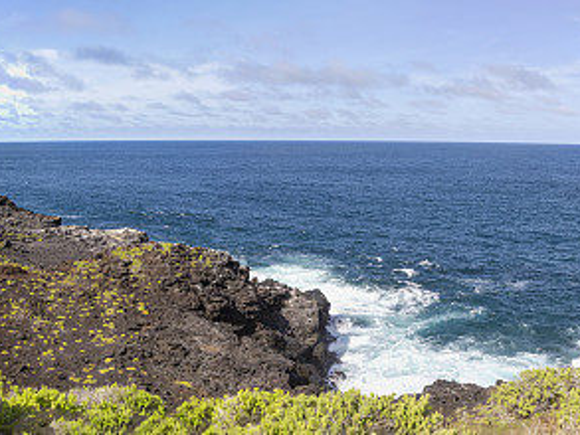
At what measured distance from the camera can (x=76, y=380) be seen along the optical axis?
19.8 metres

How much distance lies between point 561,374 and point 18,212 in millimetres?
37752

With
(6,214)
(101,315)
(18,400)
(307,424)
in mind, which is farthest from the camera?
(6,214)

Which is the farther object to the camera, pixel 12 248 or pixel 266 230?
pixel 266 230

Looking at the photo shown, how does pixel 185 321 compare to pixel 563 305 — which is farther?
pixel 563 305

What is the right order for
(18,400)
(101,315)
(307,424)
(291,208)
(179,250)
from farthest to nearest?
(291,208)
(179,250)
(101,315)
(18,400)
(307,424)

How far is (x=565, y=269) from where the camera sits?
1714 inches

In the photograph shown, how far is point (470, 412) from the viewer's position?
53.4 feet

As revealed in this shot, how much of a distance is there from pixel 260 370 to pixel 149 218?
4960cm

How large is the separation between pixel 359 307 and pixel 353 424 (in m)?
23.8

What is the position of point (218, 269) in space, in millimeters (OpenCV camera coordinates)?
(-3163, 2433, 30262)

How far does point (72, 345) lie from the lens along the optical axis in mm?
22240

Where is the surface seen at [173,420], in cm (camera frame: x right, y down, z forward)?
(-229, 408, 1327)

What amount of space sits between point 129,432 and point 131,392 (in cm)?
219

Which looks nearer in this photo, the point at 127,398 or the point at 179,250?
the point at 127,398

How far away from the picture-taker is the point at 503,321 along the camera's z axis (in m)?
33.2

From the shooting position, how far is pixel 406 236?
2243 inches

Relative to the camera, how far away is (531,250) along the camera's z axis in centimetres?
5036

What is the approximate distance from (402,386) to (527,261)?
78.2 ft

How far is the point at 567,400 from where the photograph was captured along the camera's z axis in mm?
14554

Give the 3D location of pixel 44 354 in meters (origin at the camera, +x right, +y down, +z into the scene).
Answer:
(-7.65, 4.36, 21.29)

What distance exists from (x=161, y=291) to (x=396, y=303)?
15.0 metres

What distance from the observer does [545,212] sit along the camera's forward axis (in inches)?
2798
